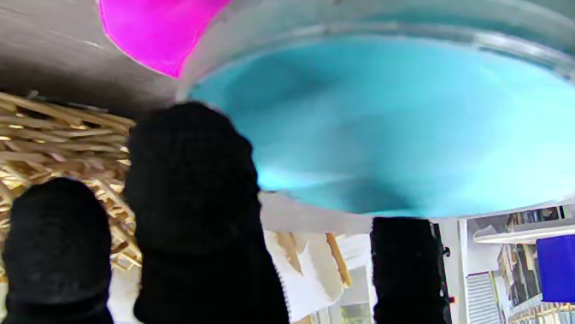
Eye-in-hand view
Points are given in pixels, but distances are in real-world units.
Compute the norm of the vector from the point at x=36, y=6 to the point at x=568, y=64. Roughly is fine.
0.15m

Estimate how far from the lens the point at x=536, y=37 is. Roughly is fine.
0.07m

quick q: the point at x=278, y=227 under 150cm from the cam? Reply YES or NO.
YES

